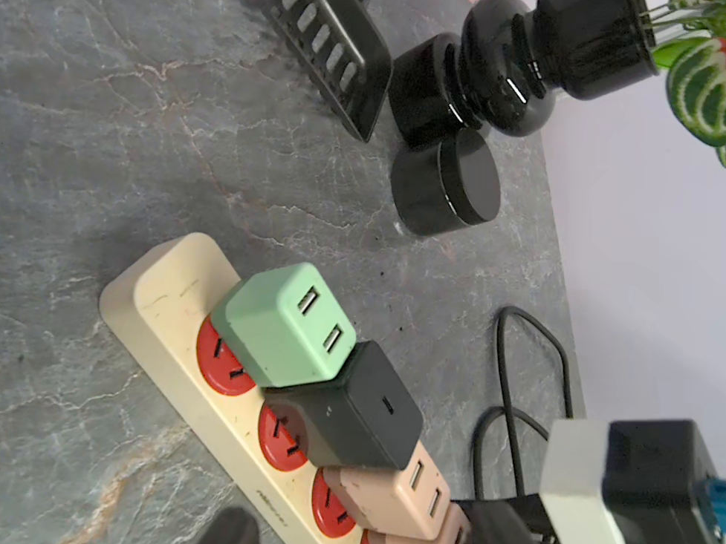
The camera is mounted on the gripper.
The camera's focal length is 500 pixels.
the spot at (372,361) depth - 0.20 metres
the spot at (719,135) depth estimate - 0.25 metres
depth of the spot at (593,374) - 0.69 metres
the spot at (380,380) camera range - 0.20 metres
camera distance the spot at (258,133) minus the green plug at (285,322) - 0.11 metres
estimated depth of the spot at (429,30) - 0.48 metres
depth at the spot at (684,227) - 0.64 metres
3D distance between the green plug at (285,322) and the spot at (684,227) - 0.63 metres
